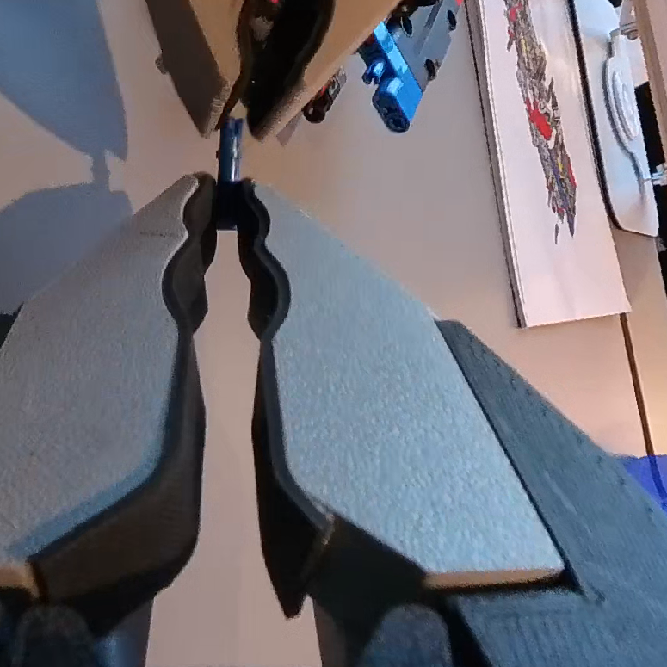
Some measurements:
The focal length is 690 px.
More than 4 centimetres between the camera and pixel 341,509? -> yep
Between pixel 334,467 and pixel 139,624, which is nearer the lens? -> pixel 334,467
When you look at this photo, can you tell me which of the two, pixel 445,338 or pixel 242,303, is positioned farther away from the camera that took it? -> pixel 242,303
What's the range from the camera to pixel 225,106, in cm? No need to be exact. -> 13 centimetres
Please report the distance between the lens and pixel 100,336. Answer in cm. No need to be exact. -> 9 centimetres
